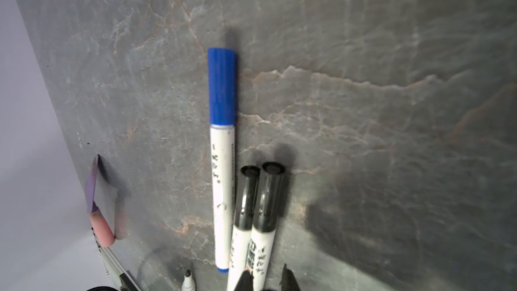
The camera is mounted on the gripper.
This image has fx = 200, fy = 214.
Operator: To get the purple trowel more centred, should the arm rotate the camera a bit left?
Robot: Yes.
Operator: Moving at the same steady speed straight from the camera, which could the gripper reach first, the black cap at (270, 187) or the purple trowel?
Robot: The black cap.
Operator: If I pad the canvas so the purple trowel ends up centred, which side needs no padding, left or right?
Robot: Right.
